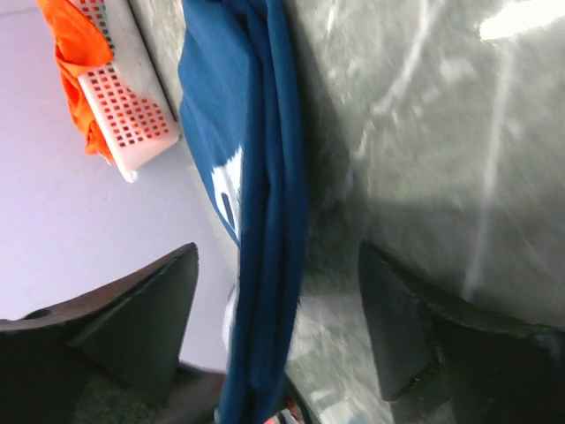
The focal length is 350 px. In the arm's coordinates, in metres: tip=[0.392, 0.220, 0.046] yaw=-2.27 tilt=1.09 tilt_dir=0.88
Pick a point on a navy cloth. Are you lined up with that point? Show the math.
Navy cloth: at (222, 127)
Going straight down, the gripper lands at: (277, 253)
Error right in the image: about -0.102 m
Error up in the image: about -0.006 m (as if seen from straight overhead; perspective puts the point's pixel above the landing spot)
Image right, in the arm's axes = (cos(yaw), sin(yaw)) = (cos(-2.27), sin(-2.27)) = (-0.644, -0.765)
Image up, in the arm's axes = (-sin(yaw), cos(yaw)) = (0.765, -0.644)
Move = error right * image right + error up * image up = -0.102 * (-0.644, -0.765) + (-0.006) * (0.765, -0.644) = (0.061, 0.082) m
Target = tip + move = (0.392, 0.220) + (0.061, 0.082) = (0.453, 0.302) m
Length of the move = sqrt(0.061^2 + 0.082^2) = 0.102 m
Lined up (within 0.02 m)? 0.102 >= 0.02, so no
